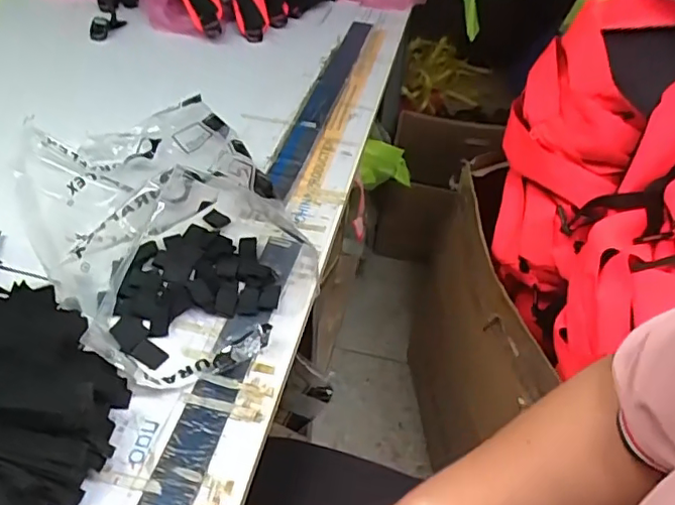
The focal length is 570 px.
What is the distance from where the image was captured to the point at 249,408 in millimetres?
486

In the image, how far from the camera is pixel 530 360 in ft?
2.571

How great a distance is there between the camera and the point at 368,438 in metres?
1.335

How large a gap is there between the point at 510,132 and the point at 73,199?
2.329ft

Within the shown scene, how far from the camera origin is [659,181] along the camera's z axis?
780mm

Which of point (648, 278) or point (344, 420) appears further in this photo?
point (344, 420)

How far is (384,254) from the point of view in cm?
184.5

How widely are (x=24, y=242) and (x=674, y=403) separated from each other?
58.5cm

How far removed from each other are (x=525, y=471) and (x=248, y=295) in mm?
320

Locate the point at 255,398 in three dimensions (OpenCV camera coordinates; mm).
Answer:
(-71, 127, 493)

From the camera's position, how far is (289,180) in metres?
0.709

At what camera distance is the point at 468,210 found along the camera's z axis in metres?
0.936

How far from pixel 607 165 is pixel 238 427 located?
2.476 feet

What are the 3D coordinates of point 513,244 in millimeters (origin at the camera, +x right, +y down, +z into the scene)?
(287, -13, 935)

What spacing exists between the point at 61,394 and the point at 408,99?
1932 millimetres

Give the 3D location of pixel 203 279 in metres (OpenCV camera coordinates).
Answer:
(-0.134, 0.027, 0.570)

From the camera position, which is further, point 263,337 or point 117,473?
point 263,337

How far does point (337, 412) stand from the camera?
4.467ft

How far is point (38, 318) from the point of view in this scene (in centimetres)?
44.8

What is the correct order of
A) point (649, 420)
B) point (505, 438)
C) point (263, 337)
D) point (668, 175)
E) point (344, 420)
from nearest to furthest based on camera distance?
point (649, 420) < point (505, 438) < point (263, 337) < point (668, 175) < point (344, 420)

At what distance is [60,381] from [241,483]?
0.509 feet

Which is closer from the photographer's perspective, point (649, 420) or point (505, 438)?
point (649, 420)

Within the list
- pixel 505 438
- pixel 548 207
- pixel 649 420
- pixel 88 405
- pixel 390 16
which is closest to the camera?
pixel 649 420
